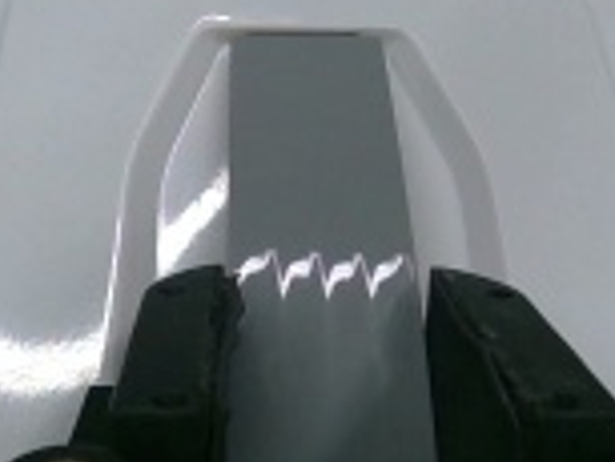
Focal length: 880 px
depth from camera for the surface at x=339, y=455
9.4 centimeters

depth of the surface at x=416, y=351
10.3 centimeters

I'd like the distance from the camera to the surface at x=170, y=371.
8.1 centimeters

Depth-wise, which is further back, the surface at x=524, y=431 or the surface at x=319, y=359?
The surface at x=319, y=359

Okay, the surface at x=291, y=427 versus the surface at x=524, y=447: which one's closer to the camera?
The surface at x=524, y=447

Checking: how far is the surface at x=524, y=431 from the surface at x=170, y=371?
3.2 centimeters

